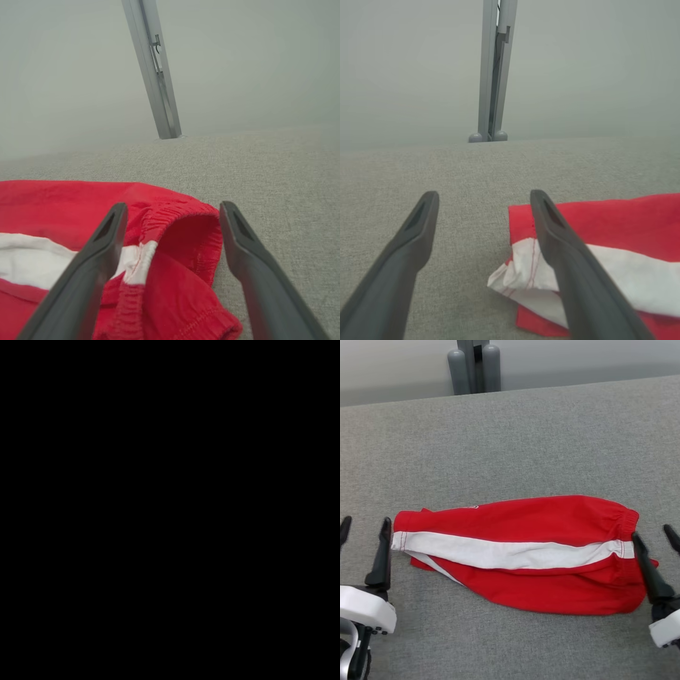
Does the hem at column 517, row 279 fall at a range of less than 2 inches from the camera? -> no
How far does the camera sit from pixel column 670, row 322? Roughly is fine. -> approximately 6 inches
Give the depth of pixel column 649, row 13 relative to the camera. Roughly is fine. -> approximately 23 inches
